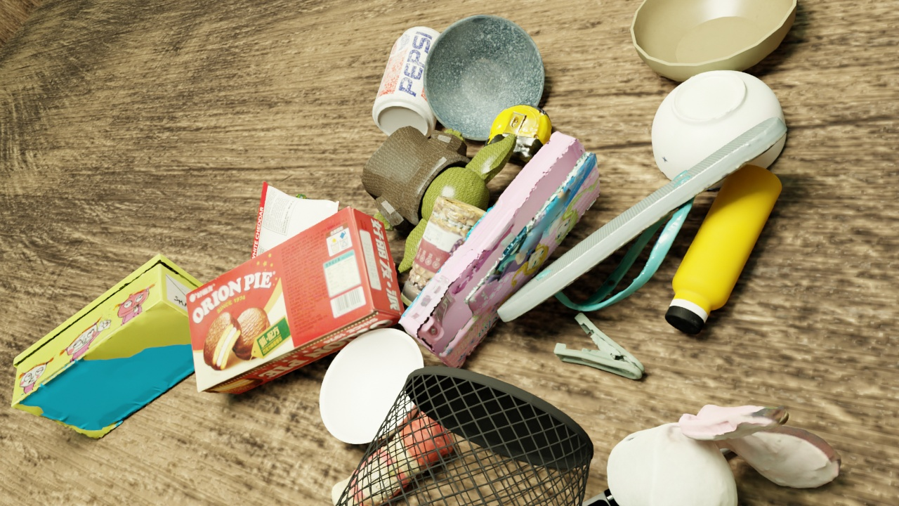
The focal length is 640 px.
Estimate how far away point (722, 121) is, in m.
0.544
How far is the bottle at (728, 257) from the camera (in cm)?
51.6
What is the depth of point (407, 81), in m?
0.769
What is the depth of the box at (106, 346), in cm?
75.1
